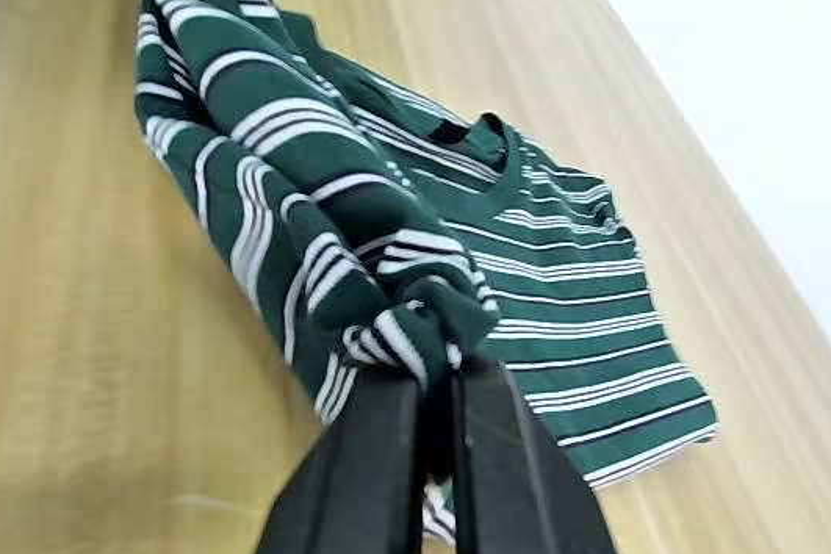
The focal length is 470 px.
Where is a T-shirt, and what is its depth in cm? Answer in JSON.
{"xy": [406, 235], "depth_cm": 11.7}
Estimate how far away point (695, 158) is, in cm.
56.7
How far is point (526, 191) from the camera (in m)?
0.30
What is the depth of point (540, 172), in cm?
32.1
